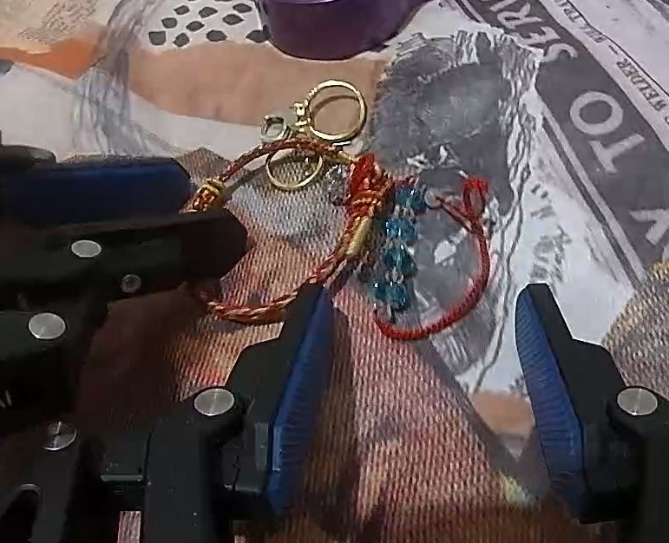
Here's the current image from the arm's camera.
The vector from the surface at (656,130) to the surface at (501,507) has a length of 108 millimetres.
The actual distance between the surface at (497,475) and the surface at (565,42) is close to 136 millimetres.
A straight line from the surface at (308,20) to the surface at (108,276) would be 112 millimetres long.
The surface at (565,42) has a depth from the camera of 153 millimetres.
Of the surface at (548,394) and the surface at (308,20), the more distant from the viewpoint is the surface at (308,20).
